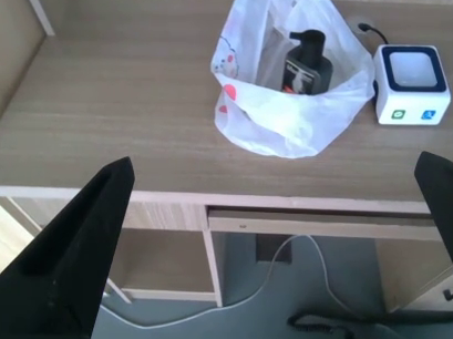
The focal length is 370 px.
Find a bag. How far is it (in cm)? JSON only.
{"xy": [279, 124], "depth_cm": 46.5}
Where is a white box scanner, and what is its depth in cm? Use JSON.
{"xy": [412, 85], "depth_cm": 52.1}
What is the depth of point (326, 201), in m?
0.483
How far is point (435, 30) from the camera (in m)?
0.693
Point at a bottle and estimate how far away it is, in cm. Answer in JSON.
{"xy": [307, 67], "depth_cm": 47.7}
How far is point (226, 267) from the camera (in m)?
1.158
